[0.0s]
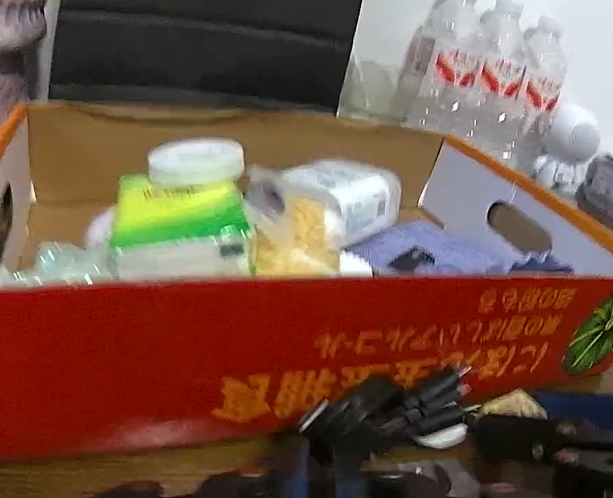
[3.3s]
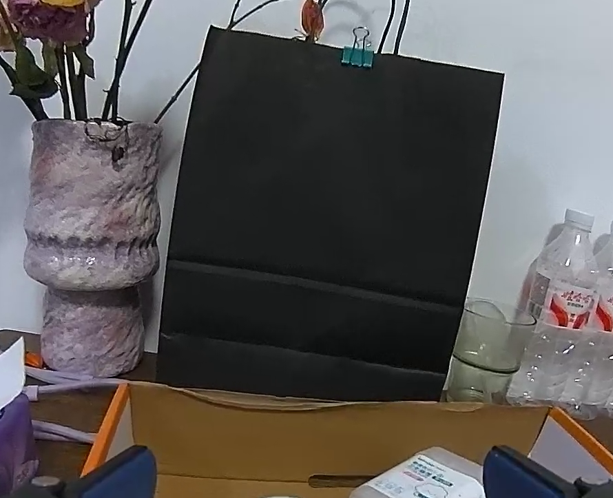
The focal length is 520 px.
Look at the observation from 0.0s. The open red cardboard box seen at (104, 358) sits 13 cm from the camera.
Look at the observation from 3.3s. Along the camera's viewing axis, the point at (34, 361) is 45 cm out.
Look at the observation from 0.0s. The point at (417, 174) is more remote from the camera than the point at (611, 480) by 31 cm.
